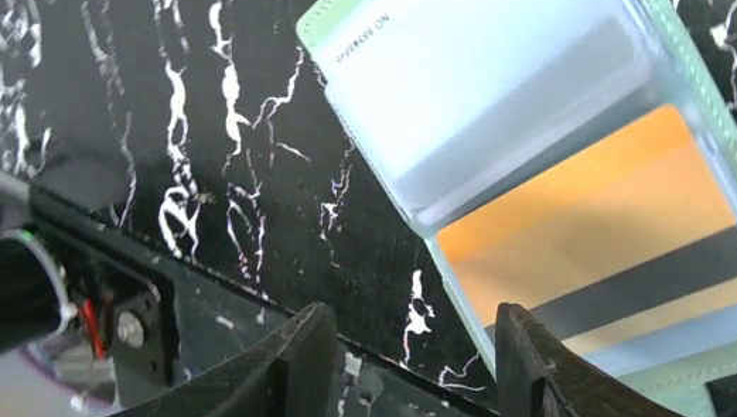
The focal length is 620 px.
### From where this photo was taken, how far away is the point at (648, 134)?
about 0.152 metres

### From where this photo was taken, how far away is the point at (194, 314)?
about 0.320 metres

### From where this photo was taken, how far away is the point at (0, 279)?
about 0.339 metres

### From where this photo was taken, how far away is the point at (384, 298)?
about 0.235 metres

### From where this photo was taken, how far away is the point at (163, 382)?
about 0.348 metres

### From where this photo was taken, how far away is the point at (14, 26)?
about 0.335 metres

